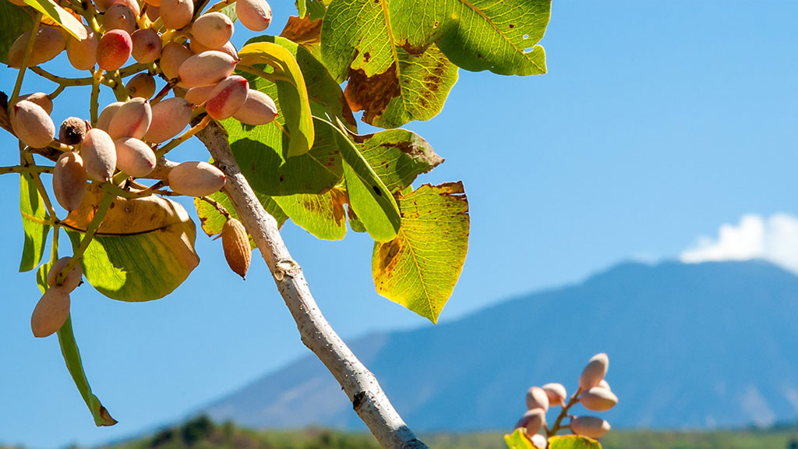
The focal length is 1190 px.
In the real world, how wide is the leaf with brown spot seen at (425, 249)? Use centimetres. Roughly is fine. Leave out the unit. 4
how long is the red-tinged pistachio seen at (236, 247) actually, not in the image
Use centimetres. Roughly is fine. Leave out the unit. 2
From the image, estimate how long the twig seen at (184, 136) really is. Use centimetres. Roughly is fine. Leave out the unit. 2
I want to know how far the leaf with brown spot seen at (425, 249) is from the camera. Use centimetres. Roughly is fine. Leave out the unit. 48
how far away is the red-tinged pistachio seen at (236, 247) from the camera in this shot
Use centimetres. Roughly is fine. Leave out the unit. 41
